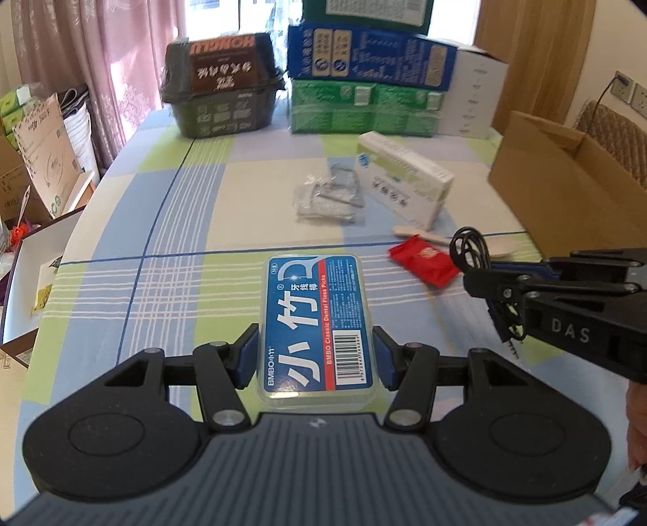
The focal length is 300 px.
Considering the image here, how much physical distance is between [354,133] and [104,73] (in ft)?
4.421

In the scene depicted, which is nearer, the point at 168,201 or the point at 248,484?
the point at 248,484

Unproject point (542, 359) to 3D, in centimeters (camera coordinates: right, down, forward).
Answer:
(22.1, 10.1, 22.5)

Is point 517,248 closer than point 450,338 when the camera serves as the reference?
No

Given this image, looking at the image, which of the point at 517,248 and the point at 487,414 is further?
the point at 517,248

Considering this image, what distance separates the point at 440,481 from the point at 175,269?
0.957 feet

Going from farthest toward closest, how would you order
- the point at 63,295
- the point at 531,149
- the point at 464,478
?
the point at 531,149 > the point at 63,295 > the point at 464,478

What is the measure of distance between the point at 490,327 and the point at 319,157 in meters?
0.325

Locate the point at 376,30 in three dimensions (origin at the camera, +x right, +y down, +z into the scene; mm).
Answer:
(88, -342, 353)

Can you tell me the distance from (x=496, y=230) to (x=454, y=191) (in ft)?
0.286

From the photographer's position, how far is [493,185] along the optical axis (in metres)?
0.411

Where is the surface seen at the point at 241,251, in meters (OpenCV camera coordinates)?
(-0.078, -0.006, 0.302)

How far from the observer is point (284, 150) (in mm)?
440

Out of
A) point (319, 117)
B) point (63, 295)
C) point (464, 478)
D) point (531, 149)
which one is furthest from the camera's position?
point (319, 117)

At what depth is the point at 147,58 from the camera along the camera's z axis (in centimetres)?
102.0

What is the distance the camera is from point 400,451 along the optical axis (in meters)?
0.050

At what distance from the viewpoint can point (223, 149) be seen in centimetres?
43.5

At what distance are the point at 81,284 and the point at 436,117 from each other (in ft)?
1.938

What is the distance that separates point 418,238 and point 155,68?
144.8 cm

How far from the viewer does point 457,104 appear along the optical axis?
1.553 ft

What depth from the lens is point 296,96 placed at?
0.423 m

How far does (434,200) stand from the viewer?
0.301 metres

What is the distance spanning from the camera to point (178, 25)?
0.944 meters
